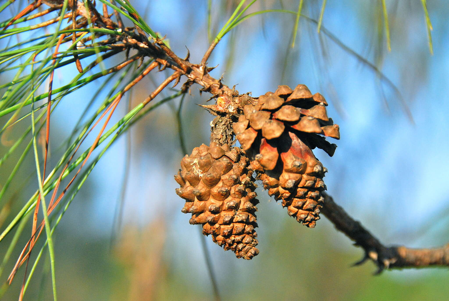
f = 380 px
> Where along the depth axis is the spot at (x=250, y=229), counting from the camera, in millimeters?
178 mm
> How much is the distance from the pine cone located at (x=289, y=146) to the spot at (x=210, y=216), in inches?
1.9 in
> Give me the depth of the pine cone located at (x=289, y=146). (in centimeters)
17.0 cm
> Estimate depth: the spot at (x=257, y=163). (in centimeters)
16.7 cm
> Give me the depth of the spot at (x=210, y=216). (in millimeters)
177 mm
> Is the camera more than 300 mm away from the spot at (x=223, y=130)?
no
